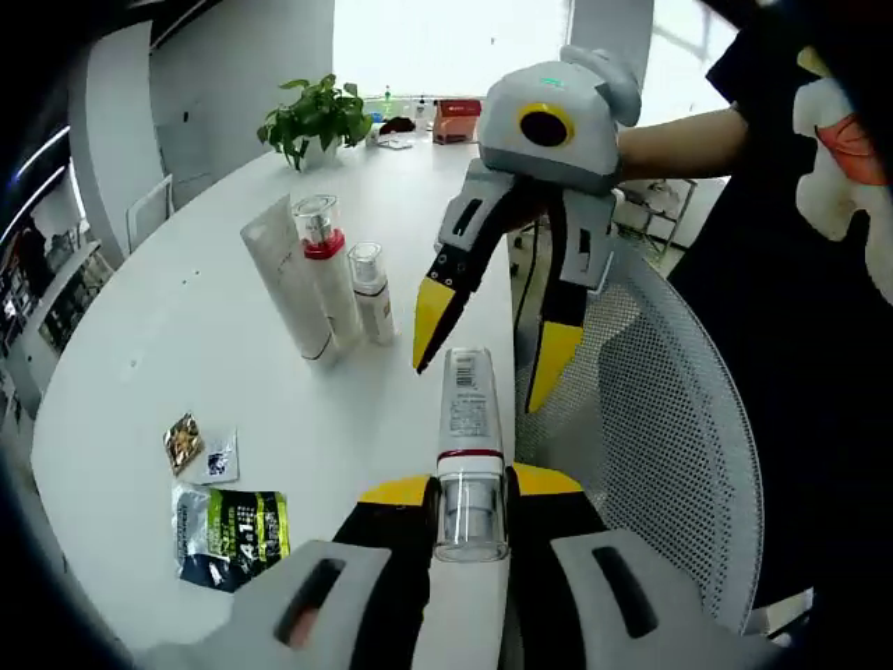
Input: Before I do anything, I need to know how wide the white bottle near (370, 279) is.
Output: 34 millimeters
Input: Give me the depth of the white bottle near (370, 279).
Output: 261 millimeters
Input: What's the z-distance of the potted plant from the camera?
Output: 639 millimeters
